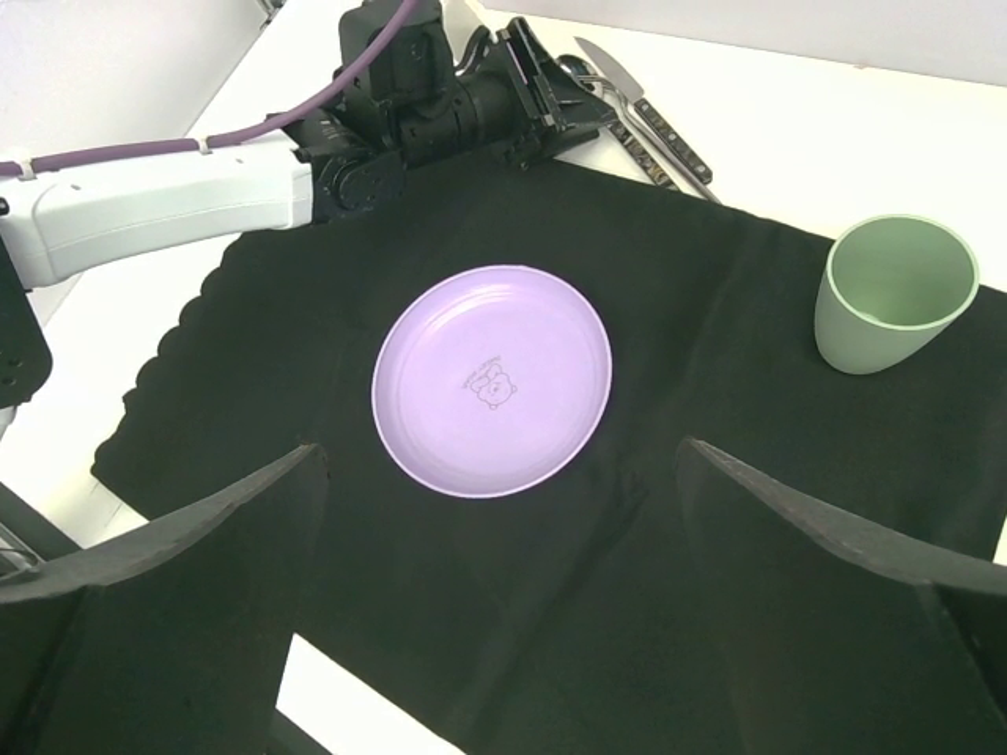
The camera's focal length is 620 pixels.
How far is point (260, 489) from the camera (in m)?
0.113
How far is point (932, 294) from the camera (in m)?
0.388
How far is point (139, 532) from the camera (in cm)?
9.2
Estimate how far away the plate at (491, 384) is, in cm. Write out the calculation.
True span ≈ 19.9 cm
Edges: (403, 469), (579, 294)
Apparent span = √((579 − 403)² + (469 − 294)²) = 248 px
Depth = focal length × true span ÷ apparent span = 620 × 19.9 ÷ 248 = 49.8 cm
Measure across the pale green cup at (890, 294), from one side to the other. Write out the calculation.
True span ≈ 8.1 cm
Edges: (842, 234), (927, 341)
Apparent span = √((927 − 842)² + (341 − 234)²) = 137 px
